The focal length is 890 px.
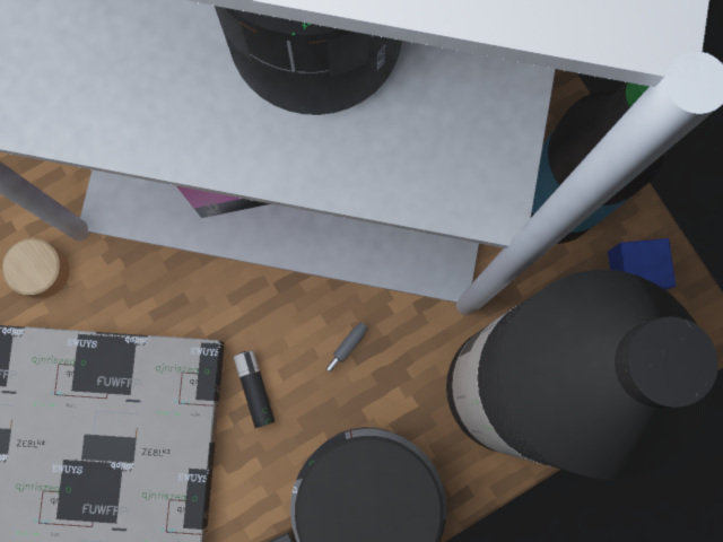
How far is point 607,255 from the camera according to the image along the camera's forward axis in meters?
0.617

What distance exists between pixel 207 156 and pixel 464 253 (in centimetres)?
25.0

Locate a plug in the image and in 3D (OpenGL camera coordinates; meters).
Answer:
[347, 346], at (-0.009, -0.051, -0.596)

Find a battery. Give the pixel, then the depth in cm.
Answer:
[254,388], 58.6 cm

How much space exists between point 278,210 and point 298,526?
224 millimetres

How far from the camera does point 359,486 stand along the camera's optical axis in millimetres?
488

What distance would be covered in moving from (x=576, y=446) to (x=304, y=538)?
7.56 inches

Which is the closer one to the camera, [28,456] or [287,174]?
[287,174]

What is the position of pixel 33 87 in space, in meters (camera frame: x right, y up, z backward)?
(-0.153, 0.085, -0.412)

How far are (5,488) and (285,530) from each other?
18.2 centimetres

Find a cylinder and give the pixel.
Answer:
(35,269)

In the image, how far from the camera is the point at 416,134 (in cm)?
41.0

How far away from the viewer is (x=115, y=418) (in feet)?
1.891

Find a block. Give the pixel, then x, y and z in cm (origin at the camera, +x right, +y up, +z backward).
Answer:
(645, 261), at (18.7, 0.6, -58.3)

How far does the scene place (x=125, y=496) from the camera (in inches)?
22.39

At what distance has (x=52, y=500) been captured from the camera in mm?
568

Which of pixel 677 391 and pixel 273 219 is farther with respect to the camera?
pixel 273 219

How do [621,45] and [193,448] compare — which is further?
[193,448]

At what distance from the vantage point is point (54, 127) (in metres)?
0.409

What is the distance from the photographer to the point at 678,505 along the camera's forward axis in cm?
143.7

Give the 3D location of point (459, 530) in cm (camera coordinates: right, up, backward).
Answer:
(6.5, -17.2, -58.7)
